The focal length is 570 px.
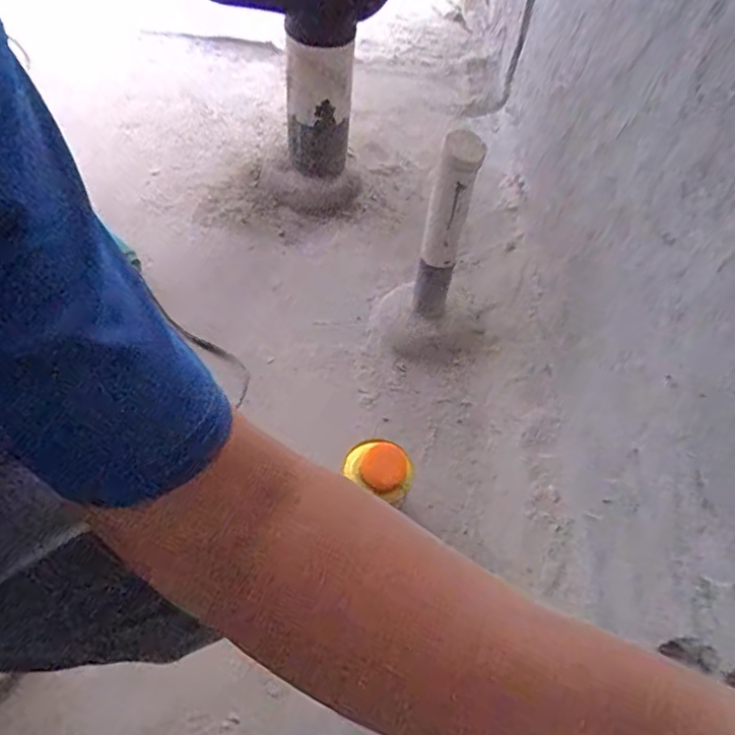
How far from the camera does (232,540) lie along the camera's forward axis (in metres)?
0.263

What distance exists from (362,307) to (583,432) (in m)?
0.389

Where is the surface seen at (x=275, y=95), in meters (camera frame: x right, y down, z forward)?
(-0.209, -0.617, 1.293)

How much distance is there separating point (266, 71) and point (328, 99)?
0.486 meters

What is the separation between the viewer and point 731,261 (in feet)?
1.412

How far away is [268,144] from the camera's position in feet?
3.880

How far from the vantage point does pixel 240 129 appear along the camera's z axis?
3.865 feet

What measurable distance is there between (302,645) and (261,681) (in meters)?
0.381

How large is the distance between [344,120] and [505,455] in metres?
0.669

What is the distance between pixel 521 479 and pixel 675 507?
0.802ft

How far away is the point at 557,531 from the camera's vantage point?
64.9cm

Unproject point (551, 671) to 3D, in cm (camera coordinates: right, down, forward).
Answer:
(7.7, 12.6, 23.7)

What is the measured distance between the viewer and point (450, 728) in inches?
9.50

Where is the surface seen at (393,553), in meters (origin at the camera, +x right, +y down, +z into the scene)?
(0.012, 0.087, 0.264)

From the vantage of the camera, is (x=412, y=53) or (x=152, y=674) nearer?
(x=152, y=674)

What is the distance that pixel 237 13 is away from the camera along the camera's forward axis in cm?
168.5

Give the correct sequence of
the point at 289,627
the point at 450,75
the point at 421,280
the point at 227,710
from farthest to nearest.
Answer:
the point at 450,75, the point at 421,280, the point at 227,710, the point at 289,627

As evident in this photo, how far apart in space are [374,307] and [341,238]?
18.0 cm

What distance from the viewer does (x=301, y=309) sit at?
914mm

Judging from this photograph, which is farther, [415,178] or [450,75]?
[450,75]

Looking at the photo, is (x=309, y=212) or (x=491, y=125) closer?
(x=309, y=212)

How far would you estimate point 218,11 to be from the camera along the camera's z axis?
1.736 metres

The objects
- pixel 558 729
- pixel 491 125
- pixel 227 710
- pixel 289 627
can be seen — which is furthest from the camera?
pixel 491 125
